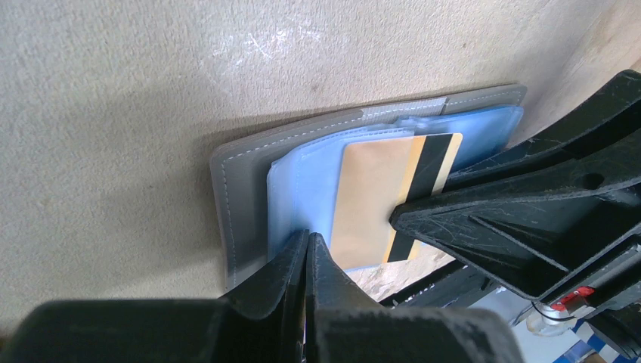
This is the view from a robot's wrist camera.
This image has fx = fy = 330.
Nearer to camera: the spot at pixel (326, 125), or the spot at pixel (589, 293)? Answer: The spot at pixel (326, 125), by the look of it.
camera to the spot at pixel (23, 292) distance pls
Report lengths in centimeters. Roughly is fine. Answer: Roughly 10 cm.
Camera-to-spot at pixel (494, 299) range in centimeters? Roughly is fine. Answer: Depth: 47 cm.
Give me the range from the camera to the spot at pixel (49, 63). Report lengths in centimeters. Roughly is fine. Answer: 7 cm from the camera.
